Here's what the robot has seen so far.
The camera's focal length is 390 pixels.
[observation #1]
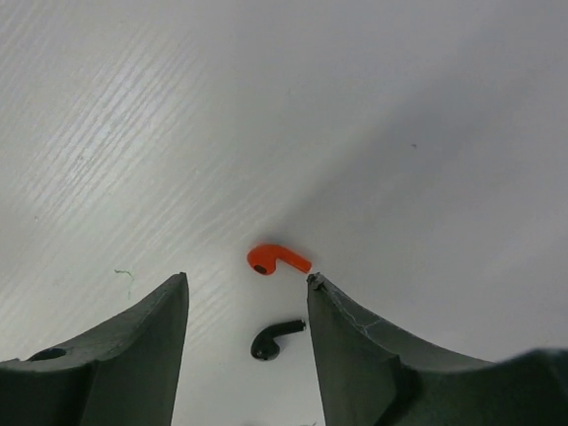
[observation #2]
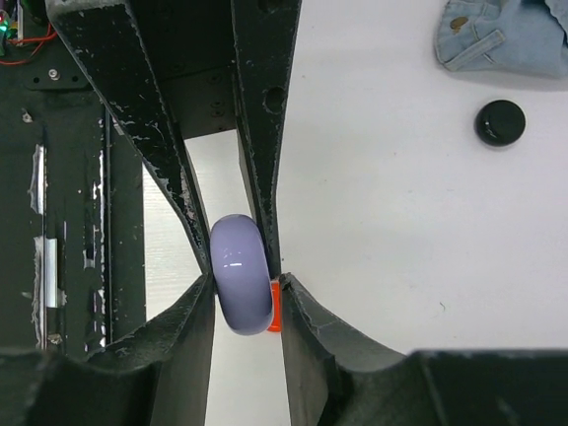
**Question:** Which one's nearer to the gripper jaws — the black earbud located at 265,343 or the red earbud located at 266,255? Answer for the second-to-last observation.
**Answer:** That would be the red earbud.

